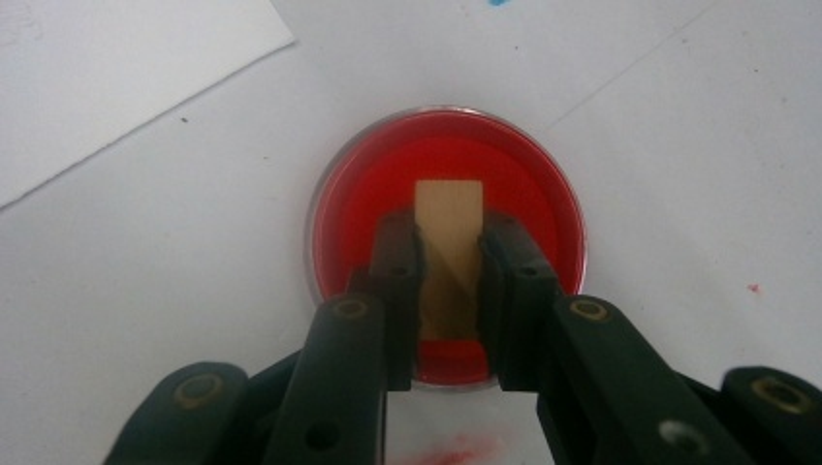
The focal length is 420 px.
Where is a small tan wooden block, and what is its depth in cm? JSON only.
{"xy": [446, 198], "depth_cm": 9.3}
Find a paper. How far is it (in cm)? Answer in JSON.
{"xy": [107, 61], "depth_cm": 12.5}
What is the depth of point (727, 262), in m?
0.140
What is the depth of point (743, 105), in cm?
14.8
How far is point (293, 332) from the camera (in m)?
0.121
